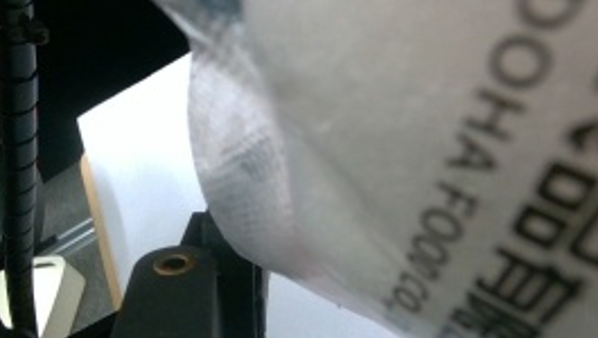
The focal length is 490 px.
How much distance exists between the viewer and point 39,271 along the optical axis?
1.16 m

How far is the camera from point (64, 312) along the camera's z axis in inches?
43.72

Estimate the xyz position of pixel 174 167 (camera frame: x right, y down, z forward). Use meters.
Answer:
(-0.082, -0.001, 0.324)

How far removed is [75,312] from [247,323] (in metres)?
1.21

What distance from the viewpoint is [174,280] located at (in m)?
0.08

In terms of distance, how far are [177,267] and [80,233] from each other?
130.6cm

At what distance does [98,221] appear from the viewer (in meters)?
0.32

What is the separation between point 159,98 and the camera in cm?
37.5

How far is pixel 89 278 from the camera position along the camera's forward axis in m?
1.18

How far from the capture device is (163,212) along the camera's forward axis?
30.4cm

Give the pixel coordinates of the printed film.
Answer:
(515, 118)

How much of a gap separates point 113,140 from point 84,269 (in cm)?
95.7

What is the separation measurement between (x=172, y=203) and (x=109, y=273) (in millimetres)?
56

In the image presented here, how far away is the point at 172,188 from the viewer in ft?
1.03

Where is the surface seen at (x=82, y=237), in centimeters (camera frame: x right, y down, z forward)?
(-55.5, 17.6, 125.0)
